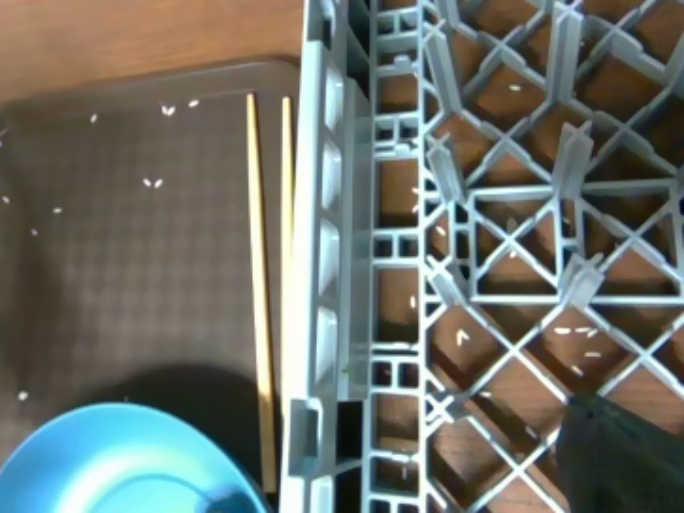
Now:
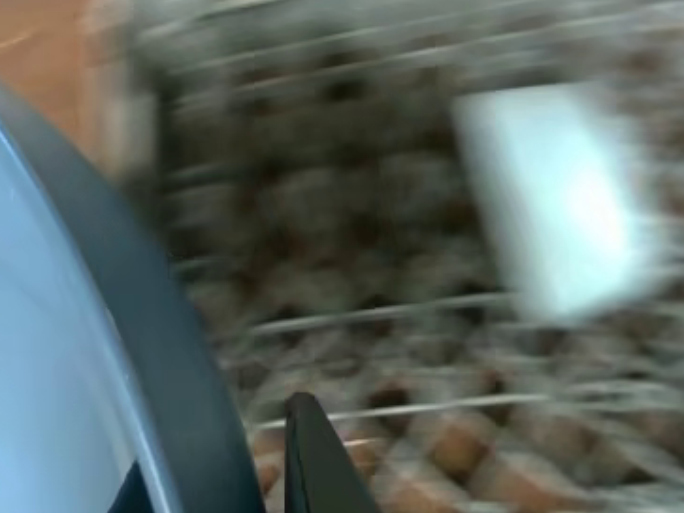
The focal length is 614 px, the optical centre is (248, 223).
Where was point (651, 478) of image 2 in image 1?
out of view
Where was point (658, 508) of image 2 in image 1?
out of view
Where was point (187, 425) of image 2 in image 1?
on the gripper
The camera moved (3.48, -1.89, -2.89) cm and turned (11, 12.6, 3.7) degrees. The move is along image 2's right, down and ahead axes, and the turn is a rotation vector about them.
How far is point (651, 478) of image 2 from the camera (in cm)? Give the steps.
In image 1: out of view, so can't triangulate
Depth by eye: about 28.8 cm
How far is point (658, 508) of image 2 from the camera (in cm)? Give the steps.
In image 1: out of view, so can't triangulate
Depth by eye: about 28.2 cm
